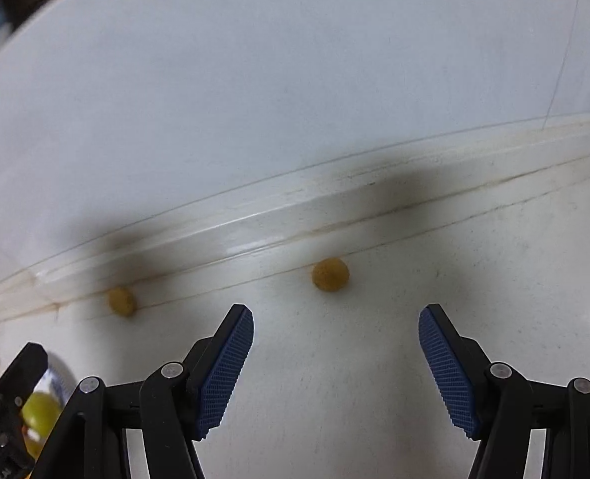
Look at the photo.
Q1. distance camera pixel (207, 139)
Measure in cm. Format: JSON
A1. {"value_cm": 19.4}

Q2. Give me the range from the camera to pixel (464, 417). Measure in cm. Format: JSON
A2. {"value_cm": 6.3}

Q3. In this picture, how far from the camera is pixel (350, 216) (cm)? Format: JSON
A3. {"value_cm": 25.9}

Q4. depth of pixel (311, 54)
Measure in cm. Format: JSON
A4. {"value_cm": 15.7}

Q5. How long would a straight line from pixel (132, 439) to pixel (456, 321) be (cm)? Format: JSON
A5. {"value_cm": 28.2}

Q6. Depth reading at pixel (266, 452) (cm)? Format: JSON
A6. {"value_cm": 17.8}

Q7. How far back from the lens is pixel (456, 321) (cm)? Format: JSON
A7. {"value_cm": 19.8}

